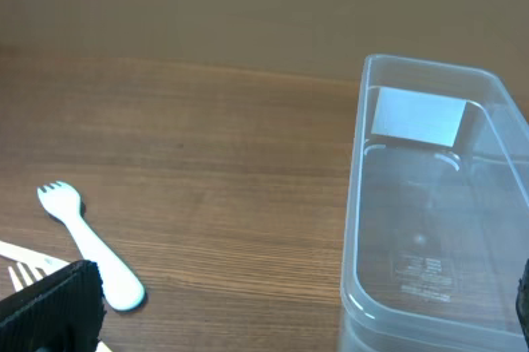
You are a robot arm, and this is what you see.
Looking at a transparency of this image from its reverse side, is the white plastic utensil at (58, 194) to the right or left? right
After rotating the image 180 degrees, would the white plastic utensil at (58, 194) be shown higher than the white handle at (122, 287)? no
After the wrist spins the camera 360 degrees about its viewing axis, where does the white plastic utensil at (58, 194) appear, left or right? left
